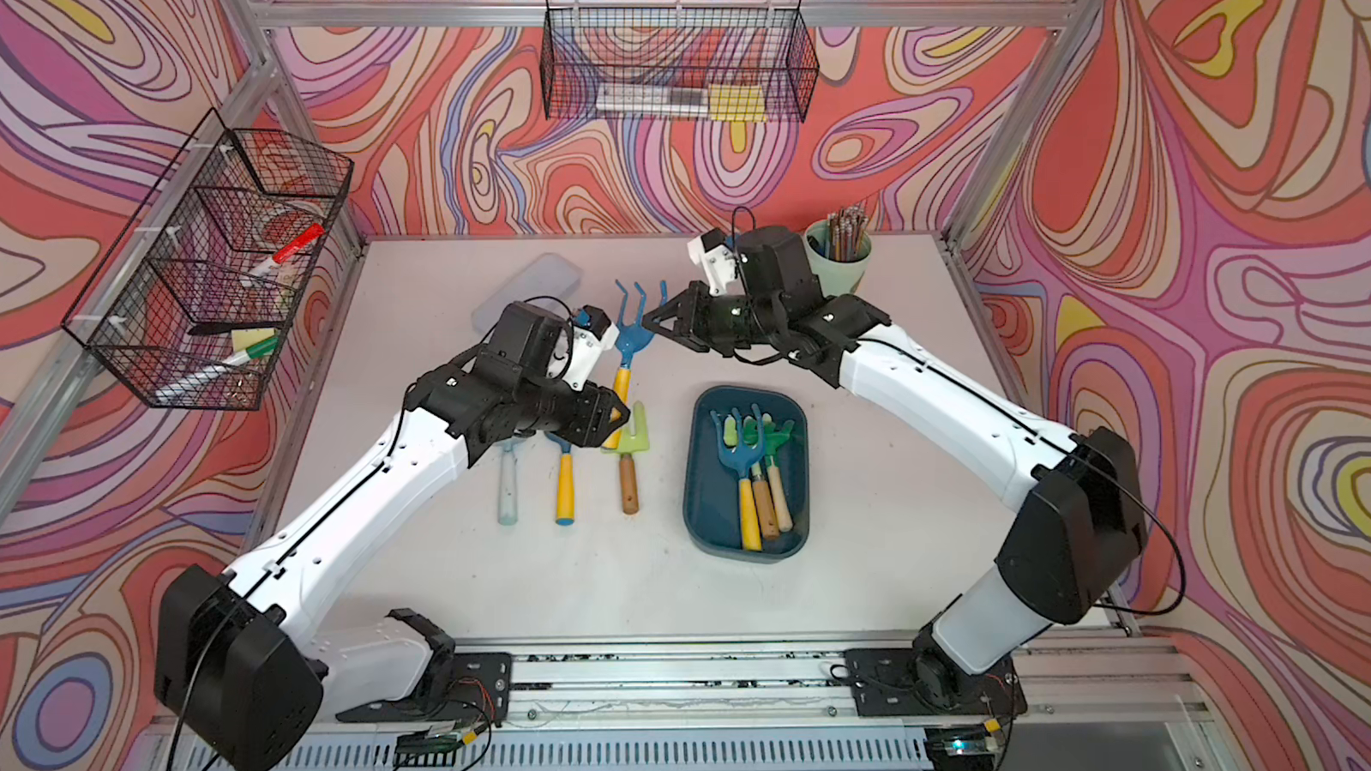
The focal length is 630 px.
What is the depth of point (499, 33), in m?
0.96
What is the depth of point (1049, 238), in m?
1.00
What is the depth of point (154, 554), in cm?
74.5
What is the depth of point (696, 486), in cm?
89.5
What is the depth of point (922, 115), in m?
1.07
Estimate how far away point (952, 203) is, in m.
1.22
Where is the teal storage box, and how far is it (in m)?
(712, 516), 0.870 m
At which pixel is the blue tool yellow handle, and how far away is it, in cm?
(742, 457), 92.6 cm
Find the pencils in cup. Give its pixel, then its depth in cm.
(846, 226), 99.5 cm
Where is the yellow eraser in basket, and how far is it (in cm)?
(748, 97), 92.7 cm
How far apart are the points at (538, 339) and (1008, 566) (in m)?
0.43
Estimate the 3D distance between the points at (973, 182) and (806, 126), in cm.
34.8
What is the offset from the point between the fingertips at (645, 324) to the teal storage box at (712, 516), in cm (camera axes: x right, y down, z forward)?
9.5, 26.9, 8.1
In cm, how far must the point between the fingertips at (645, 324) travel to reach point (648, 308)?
2.2
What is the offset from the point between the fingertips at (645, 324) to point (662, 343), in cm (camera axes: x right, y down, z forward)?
2.0, 2.2, -2.8
